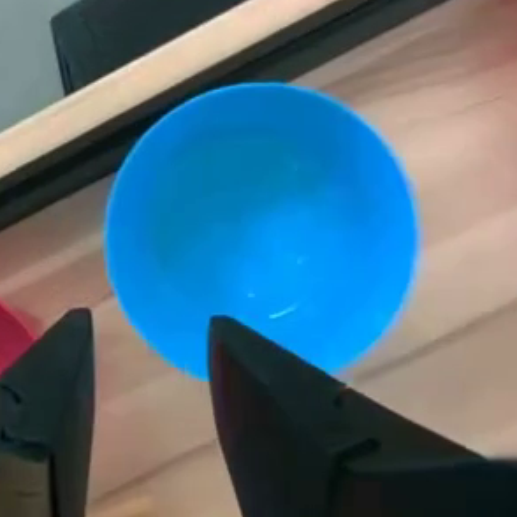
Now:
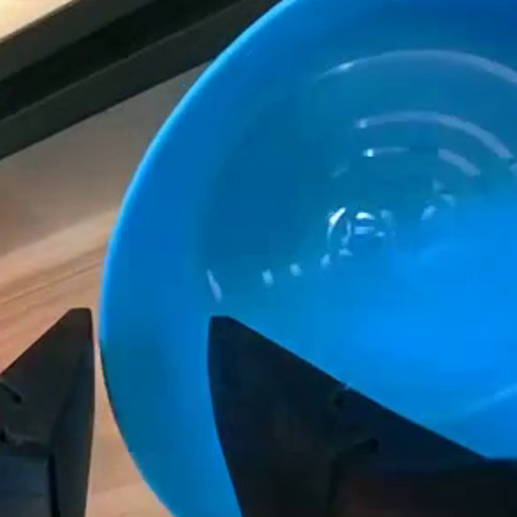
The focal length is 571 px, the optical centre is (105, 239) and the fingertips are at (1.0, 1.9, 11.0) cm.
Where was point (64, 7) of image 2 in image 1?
[74, 138]
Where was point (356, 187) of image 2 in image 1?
[218, 210]
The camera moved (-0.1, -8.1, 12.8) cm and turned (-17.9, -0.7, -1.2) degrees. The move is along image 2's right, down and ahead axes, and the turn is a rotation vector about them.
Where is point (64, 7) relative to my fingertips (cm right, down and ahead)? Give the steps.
In image 1: (74, 138)
Lens distortion: small
Corrected for the turn = (74, 138) rotated by (17.9, 0.7, 1.2) degrees = (82, -64)
Disparity in y = -64 - 7 = -71 px
Pixels from centre = -64 - 239 = -303 px
Depth = (focal length * move down - pixels from centre * move ahead) / disparity = (571 * (-8.1) - (-303) * 12.8) / (-71) = (-4625.1 - (-3878.4)) / (-71) = -746.7 / (-71) = 10.5 cm
Right of the camera = (x - centre x) * depth / focal length = (64 - 105) * 10.5 / 571 = -0.8 cm
Down from the camera = (y - centre y) * depth / focal length = (7 - 239) * 10.5 / 571 = -4.3 cm
Offset = (right, down, depth) - fingertips = (-0.8, -4.3, 10.5) - (1.0, 1.9, 11.0) = (-1.8, -6.2, -0.5) cm
Between the fingers? no
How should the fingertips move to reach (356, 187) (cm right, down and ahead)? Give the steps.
In image 1: (218, 210)
Lens distortion: small
Corrected for the turn = (218, 210) rotated by (17.9, 0.7, 1.2) degrees = (236, 24)
Disparity in y = 24 - 187 = -163 px
Pixels from centre = 24 - 239 = -215 px
Depth = (focal length * move down - pixels from centre * move ahead) / disparity = (571 * (-8.1) - (-215) * 12.8) / (-163) = (-4625.1 - (-2752)) / (-163) = -1873.1 / (-163) = 11.5 cm
Right of the camera = (x - centre x) * depth / focal length = (356 - 105) * 11.5 / 571 = 5.1 cm
Down from the camera = (y - centre y) * depth / focal length = (187 - 239) * 11.5 / 571 = -1.0 cm
Offset = (right, down, depth) - fingertips = (5.1, -1.0, 11.5) - (1.0, 1.9, 11.0) = (4.1, -2.9, 0.5) cm
Between the fingers? no
